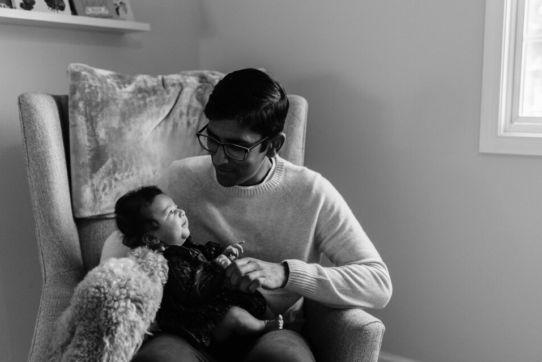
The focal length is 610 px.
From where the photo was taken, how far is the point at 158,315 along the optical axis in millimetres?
1363

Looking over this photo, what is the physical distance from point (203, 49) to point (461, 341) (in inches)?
62.1

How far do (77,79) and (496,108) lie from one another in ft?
4.21

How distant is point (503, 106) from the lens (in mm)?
1942

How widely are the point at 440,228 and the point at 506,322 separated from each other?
1.23 ft

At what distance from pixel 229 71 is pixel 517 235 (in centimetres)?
132

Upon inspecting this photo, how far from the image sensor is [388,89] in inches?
84.5

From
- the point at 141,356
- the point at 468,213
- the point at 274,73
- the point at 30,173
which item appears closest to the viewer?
the point at 141,356

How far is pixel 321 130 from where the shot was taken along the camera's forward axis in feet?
7.63

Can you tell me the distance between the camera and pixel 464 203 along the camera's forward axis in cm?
204

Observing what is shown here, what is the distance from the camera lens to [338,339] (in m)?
1.35

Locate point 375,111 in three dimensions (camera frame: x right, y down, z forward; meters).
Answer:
(0.38, -0.25, 2.19)

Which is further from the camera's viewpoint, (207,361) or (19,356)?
(19,356)

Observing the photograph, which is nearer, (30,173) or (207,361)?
(207,361)

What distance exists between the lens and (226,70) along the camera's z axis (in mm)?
2594

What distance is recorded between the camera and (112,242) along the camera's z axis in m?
1.48

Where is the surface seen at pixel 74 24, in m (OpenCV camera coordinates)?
(-0.65, -0.52, 2.05)

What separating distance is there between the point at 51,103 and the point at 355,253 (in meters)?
0.93

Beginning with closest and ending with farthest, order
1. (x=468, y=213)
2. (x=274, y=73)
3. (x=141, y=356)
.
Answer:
(x=141, y=356) < (x=468, y=213) < (x=274, y=73)

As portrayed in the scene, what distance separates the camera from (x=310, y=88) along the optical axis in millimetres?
2340

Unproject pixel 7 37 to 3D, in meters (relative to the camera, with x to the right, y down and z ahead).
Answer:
(-0.85, -0.46, 1.99)

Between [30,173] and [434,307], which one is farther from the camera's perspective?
[434,307]

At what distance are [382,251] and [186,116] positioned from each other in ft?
2.87
